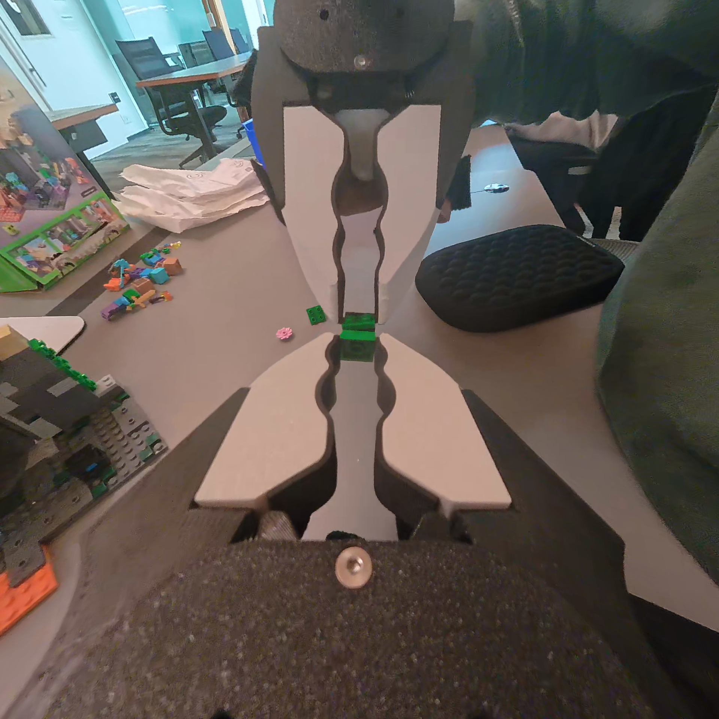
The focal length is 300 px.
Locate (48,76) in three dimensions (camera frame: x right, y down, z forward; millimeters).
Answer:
(-3812, -3468, 3697)

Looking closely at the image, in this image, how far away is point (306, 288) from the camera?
34.0cm

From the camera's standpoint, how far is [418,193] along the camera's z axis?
13.0 centimetres

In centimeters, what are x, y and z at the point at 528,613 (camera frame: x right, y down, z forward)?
(2.5, 3.7, 4.5)

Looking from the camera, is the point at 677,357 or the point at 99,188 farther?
the point at 99,188

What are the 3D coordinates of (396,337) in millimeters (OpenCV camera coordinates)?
(34, -20, 274)

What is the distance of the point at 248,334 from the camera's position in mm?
300

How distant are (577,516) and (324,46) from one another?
0.587 feet

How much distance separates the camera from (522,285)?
0.270m

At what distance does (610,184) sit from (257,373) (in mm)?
1047

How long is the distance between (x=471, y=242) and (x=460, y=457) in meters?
0.315

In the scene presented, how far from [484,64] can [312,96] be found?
0.499ft

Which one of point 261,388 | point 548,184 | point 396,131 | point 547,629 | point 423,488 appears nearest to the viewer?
point 547,629

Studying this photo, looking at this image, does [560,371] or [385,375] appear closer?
[385,375]

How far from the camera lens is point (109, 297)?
1.239 feet

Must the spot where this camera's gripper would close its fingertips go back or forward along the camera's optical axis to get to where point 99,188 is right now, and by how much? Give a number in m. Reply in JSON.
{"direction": "forward", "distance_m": 0.335}

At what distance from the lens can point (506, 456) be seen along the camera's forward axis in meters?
0.073

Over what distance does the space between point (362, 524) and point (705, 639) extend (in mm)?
147

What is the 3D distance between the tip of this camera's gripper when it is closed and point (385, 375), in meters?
0.047

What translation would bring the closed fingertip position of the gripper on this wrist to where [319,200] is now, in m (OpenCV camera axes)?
(-0.016, -0.060, -0.012)

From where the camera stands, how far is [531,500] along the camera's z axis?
0.210 feet

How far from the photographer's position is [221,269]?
0.391m

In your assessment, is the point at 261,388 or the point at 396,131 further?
the point at 396,131

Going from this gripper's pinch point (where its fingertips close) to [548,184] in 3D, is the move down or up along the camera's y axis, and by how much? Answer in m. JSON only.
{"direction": "up", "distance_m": 0.457}

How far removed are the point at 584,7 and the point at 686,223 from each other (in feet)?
0.572

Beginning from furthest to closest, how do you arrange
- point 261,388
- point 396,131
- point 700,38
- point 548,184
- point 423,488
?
point 548,184 → point 700,38 → point 396,131 → point 261,388 → point 423,488

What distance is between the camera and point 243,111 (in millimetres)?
3704
